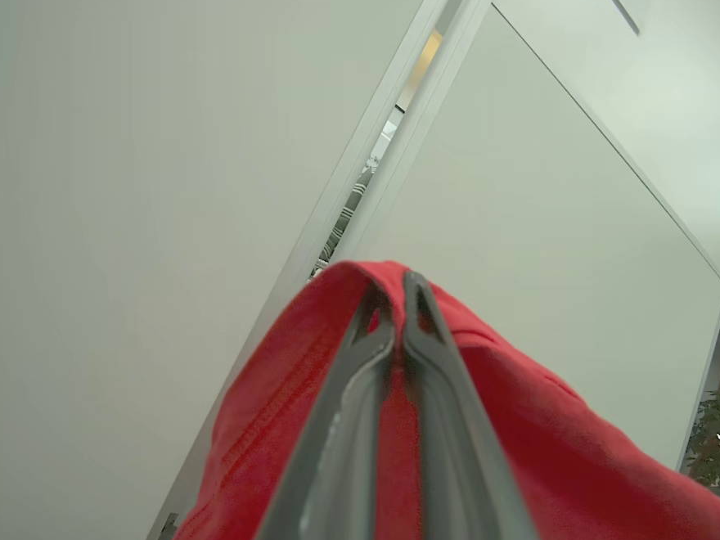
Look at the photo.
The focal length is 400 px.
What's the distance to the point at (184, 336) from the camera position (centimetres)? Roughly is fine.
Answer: 39 cm.
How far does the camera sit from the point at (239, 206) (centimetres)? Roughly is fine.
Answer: Approximately 41 cm.
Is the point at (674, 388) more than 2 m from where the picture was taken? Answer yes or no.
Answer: no
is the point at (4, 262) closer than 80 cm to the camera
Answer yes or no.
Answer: yes
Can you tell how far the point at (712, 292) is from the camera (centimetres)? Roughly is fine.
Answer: Maybe 88 cm.
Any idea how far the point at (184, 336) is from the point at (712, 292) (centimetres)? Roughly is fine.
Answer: Close to 112 cm.
